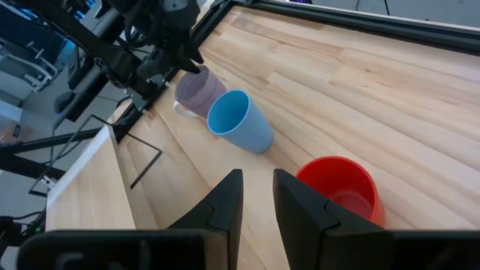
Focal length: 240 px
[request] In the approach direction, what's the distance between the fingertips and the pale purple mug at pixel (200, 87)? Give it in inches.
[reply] Close to 13.8 in.
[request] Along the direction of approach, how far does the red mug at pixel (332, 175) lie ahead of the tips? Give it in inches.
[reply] About 6.1 in.
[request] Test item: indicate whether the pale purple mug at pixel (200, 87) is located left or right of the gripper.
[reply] Looks like left.
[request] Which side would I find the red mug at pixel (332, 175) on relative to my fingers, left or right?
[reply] Right, I think.
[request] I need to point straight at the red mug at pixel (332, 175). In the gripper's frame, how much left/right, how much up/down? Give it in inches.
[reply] The gripper should go 3.9 in right and 3.4 in down.
